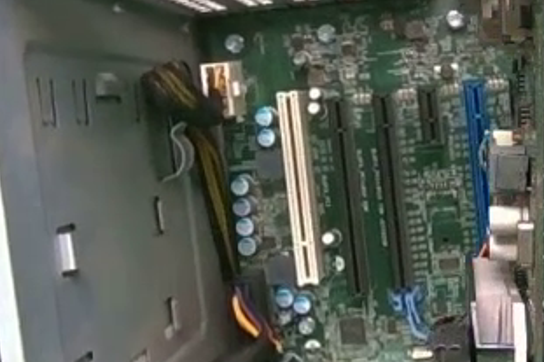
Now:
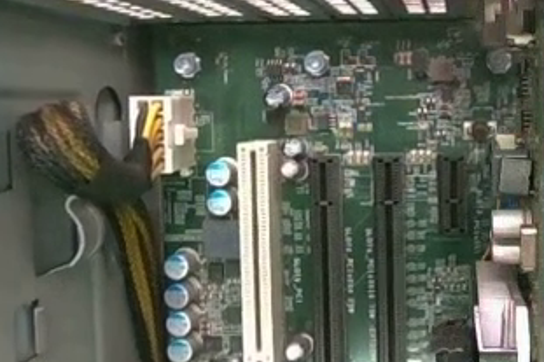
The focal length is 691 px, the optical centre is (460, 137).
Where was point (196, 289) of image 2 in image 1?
[254, 203]
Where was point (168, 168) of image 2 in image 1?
[231, 112]
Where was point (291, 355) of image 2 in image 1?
[327, 241]
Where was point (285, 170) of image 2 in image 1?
[311, 109]
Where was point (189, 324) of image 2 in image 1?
[252, 227]
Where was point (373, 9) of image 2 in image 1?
out of view
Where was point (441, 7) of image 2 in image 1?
out of view
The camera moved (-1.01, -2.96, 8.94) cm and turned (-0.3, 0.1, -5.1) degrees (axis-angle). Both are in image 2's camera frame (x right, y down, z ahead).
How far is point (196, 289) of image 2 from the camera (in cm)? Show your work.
Same point in image 1: (254, 203)
Lens distortion: small
With the camera's turn undone = (254, 203) rotated by (0.3, -0.1, 5.1) degrees = (248, 181)
Parallax in y = 181 - 289 = -108 px
Pixels from centre = 181 - 137 = 44 px
Depth = (focal length · move down - pixels from centre · move ahead) / parallax = (691 · (-2.96) - 44 · 8.94) / (-108) = (-2045.36 - 393.36) / (-108) = -2438.72 / (-108) = 22.6 cm
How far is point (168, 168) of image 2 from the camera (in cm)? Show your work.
Same point in image 1: (231, 112)
Lens distortion: small
With the camera's turn undone = (231, 112) rotated by (0.3, -0.1, 5.1) degrees = (233, 88)
Parallax in y = 88 - 168 = -80 px
Pixels from centre = 88 - 137 = -49 px
Depth = (focal length · move down - pixels from centre · move ahead) / parallax = (691 · (-2.96) - (-49) · 8.94) / (-80) = (-2045.36 - (-438.06)) / (-80) = -1607.3 / (-80) = 20.1 cm
